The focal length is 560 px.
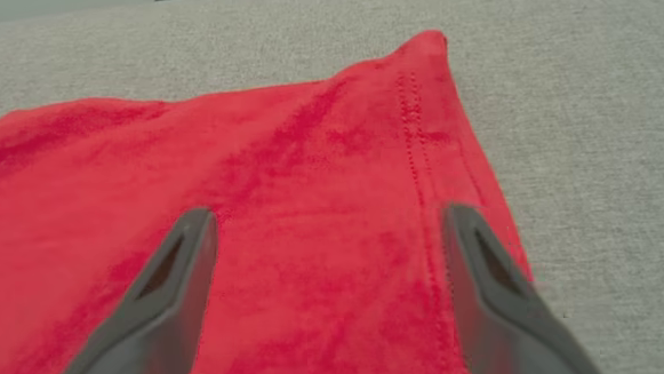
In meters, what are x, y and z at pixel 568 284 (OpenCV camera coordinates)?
(0.067, 0.027, 0.162)

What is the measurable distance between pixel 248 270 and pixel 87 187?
0.253 feet

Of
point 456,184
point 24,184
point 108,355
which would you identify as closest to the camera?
point 108,355

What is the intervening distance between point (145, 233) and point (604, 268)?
5.48 inches

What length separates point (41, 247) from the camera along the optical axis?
182mm

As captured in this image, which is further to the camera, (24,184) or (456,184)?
(24,184)

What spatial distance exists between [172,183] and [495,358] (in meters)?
0.142

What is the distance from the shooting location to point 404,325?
14.5 centimetres

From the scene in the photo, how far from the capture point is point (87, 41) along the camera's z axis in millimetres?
303

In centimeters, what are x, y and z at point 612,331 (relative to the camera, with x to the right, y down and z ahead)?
(7.3, 3.8, 15.1)

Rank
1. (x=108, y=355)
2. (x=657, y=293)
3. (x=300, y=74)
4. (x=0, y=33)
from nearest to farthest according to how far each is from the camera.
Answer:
1. (x=108, y=355)
2. (x=657, y=293)
3. (x=300, y=74)
4. (x=0, y=33)

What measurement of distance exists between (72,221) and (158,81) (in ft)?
0.300

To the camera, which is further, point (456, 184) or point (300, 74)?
point (300, 74)

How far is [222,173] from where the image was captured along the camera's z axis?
0.193m

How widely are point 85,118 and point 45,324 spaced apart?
92mm

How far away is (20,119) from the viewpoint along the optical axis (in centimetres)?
21.7

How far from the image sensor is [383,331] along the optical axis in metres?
0.145

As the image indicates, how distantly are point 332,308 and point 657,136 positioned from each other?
135 mm

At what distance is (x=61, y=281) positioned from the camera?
17.2 cm

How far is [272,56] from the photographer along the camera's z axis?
266mm

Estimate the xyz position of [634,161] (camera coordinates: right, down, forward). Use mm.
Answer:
(102, -8, 194)

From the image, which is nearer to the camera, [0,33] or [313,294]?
[313,294]

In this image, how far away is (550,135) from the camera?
20.7cm
